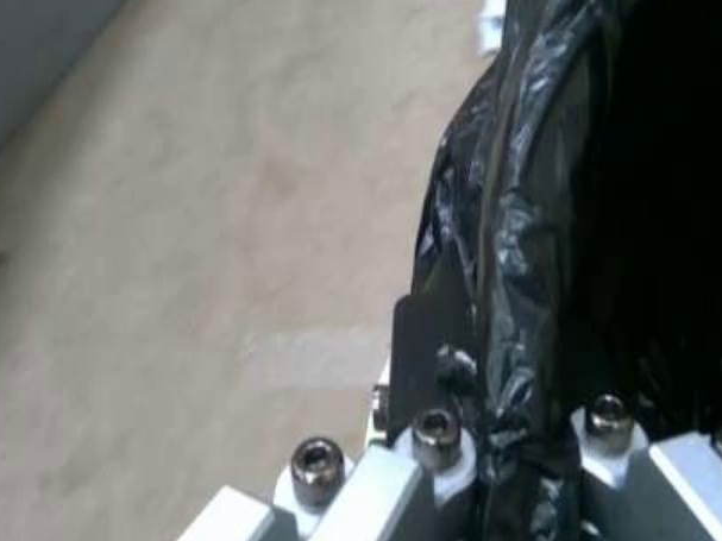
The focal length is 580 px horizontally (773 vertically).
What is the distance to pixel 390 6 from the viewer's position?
0.74 metres

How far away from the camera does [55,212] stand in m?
0.71

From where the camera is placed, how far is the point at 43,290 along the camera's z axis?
2.112 feet

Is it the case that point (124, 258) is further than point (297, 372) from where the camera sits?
Yes

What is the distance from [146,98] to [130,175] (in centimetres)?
11.2

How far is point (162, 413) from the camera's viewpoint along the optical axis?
0.52m

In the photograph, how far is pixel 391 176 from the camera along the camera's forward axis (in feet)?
1.93

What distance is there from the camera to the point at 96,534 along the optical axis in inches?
18.59

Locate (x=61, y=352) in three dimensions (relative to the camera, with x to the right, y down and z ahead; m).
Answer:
(-0.294, 0.061, 0.590)

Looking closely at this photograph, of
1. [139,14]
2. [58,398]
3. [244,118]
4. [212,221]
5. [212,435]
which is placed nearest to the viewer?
[212,435]

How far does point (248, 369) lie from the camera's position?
518mm

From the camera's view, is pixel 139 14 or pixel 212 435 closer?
pixel 212 435

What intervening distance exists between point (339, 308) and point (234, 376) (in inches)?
4.02

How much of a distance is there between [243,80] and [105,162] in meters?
0.18

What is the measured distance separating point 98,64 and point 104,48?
29 millimetres

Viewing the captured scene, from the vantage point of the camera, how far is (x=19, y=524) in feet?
1.63

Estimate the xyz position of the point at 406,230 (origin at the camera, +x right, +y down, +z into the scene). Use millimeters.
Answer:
(44, -29, 555)

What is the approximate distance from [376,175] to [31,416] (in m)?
0.37

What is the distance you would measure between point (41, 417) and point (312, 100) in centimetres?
37.1

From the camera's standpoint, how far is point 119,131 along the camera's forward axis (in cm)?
75.7

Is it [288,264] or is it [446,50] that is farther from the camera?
[446,50]

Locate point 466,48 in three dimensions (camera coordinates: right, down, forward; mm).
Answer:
(122, -190, 659)

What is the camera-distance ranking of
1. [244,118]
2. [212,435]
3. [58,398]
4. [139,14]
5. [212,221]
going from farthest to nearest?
[139,14]
[244,118]
[212,221]
[58,398]
[212,435]
